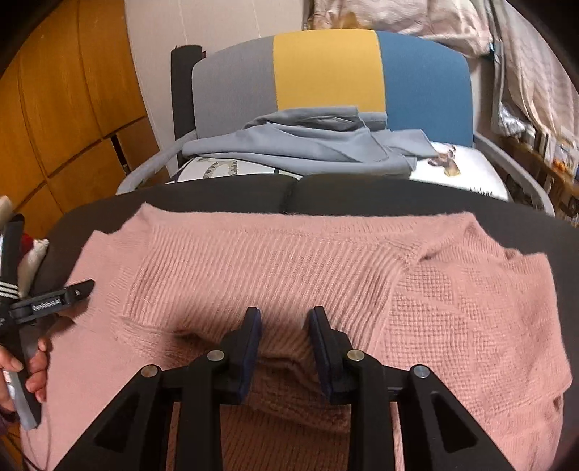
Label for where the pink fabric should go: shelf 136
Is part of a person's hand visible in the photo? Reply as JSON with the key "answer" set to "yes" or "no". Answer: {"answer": "yes"}
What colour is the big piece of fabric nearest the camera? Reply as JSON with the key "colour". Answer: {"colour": "pink"}
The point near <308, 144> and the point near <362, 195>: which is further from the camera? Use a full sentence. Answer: Between the point near <362, 195> and the point near <308, 144>, the one that lies farther from the camera is the point near <308, 144>.
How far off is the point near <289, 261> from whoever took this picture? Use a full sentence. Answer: The distance from the camera to the point near <289, 261> is 143 mm.
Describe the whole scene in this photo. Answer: A large piece of soft pink fabric lies loosely folded on a dark padded surface, with dark gripper fingers reaching in from the bottom. Behind it, a grey-blue cloth is draped in front of a panel with grey, yellow and blue sections. A hand holding a black device shows at the left edge, and there are wooden panels and patterned curtains in the background.
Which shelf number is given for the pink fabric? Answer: Shelf 136
